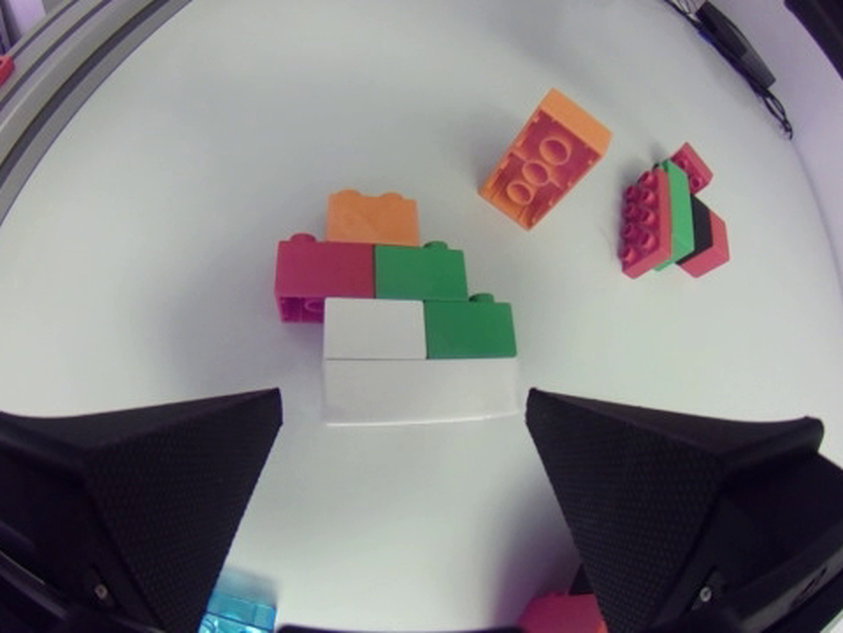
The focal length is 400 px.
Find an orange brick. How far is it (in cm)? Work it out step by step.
Pixel: (367, 218)
Endpoints: (327, 215), (416, 220)
Size in pixels = √((416 − 327)² + (220 − 215)²) = 89 px
Actual size ≈ 3.1 cm
Depth = focal length × actual size ÷ size in pixels = 400 × 3.1 ÷ 89 = 13.9 cm
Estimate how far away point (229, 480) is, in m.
0.07
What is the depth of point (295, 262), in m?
0.12
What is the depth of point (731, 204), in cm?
26.8
